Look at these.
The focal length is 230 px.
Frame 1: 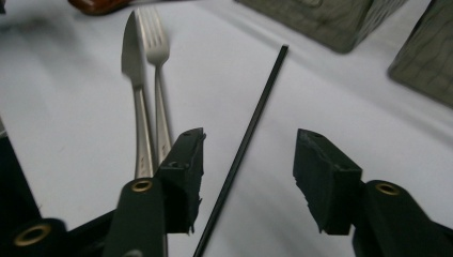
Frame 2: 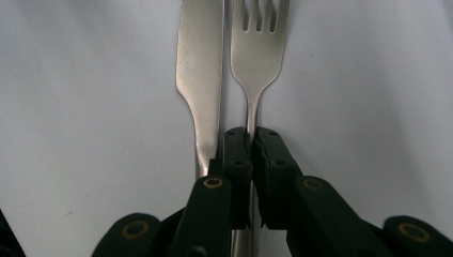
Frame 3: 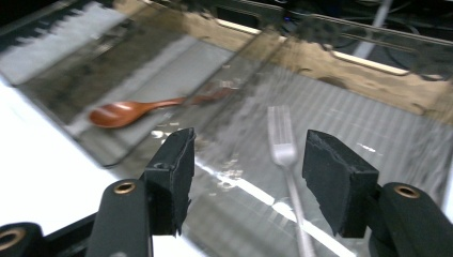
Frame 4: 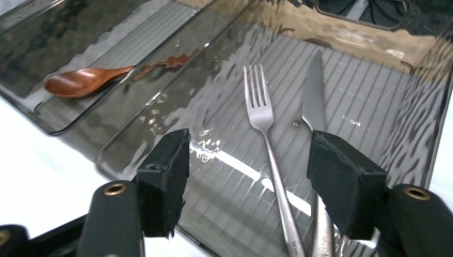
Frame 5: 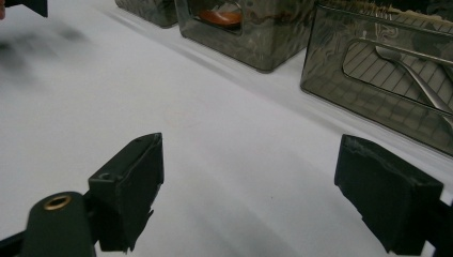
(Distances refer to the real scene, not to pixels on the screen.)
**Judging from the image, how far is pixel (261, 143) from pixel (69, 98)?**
19.4cm

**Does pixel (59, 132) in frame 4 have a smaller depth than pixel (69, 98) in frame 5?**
Yes

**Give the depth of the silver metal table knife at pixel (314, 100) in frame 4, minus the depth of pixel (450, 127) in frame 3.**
5.6cm

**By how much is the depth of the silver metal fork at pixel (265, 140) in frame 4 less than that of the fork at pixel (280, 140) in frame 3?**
4.3cm

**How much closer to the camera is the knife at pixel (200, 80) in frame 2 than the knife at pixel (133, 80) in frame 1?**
10.9cm

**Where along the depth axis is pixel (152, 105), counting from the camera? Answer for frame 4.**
15.3cm

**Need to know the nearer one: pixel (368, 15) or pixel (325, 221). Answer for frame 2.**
Pixel (325, 221)

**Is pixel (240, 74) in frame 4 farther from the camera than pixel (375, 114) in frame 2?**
Yes

